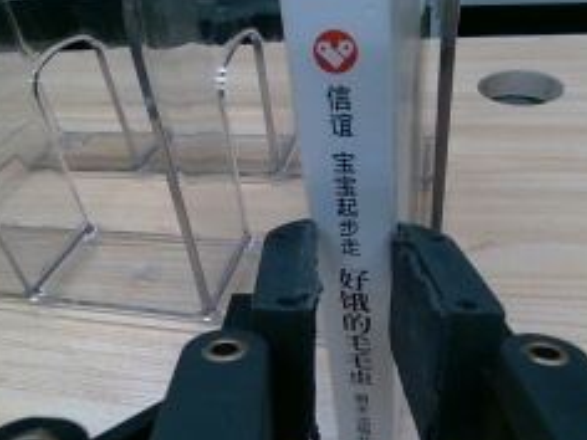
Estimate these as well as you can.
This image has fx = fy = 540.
### Where along the depth axis is the book @ (x=356, y=202), counting from the camera?
a. 0.06 metres
b. 0.10 metres
b.

### What's the camera depth reading for the surface at (x=254, y=394)?
a. 0.04 metres
b. 0.06 metres
c. 0.02 metres
d. 0.03 metres
b.

### Let me check the distance from the book @ (x=356, y=202) to the surface at (x=254, y=394).
a. 0.02 metres
b. 0.04 metres
b.

### In this picture, how far from the camera is the surface at (x=339, y=336)?
a. 0.25 metres
b. 0.17 metres
c. 0.12 metres
c.

### So is the surface at (x=453, y=172) further from the camera than 0.1 metres, would you say?
a. Yes
b. No
a.

